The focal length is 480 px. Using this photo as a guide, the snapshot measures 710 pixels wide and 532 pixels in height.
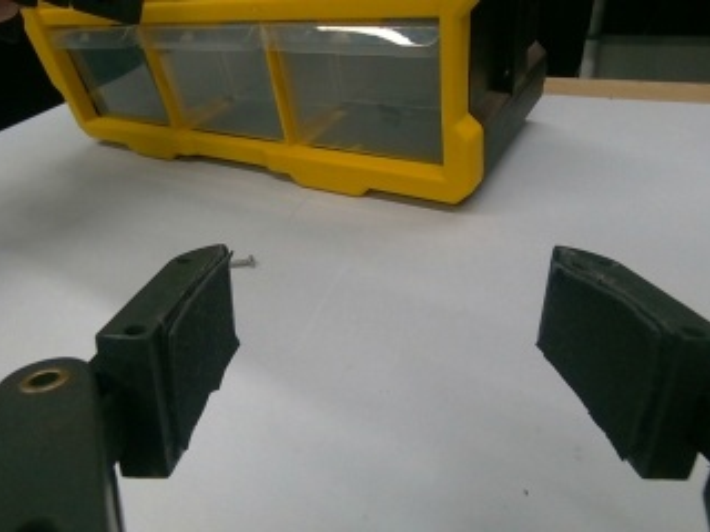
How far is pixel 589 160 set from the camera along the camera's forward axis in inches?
12.39

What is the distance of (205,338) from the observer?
8.7cm

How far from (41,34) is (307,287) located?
0.35 m

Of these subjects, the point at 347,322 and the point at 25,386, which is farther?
the point at 347,322

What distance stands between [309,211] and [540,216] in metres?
0.14

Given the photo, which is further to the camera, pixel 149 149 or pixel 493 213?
pixel 149 149

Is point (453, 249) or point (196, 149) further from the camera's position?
point (196, 149)

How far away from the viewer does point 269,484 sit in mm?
172

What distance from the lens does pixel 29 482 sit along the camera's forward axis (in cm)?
4.9

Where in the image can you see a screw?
(242,262)

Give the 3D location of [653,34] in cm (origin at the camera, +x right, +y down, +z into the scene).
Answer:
(72.9, -56.7, 117.5)

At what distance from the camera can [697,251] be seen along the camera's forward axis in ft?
0.77

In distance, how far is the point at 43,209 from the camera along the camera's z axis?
369 mm

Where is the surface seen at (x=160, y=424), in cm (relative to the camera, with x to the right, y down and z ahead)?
(-2.9, 2.4, 7.1)

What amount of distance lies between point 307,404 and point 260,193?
186 mm

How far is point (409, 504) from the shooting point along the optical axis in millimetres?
160

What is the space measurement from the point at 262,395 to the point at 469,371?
87 mm

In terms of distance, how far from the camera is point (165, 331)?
72 millimetres
